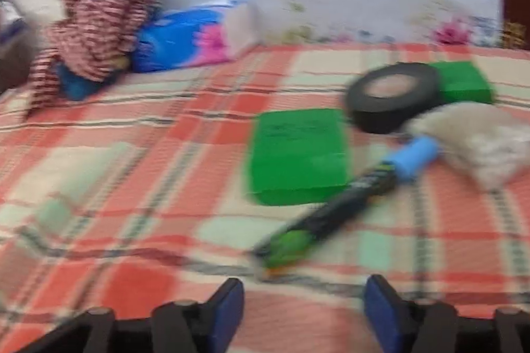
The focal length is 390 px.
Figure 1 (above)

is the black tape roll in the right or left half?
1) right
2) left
1) right
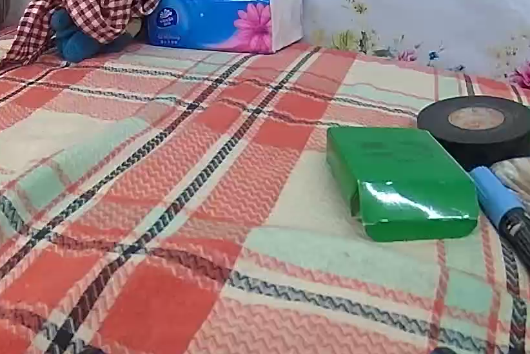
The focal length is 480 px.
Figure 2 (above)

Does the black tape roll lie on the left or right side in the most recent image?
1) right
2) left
1) right
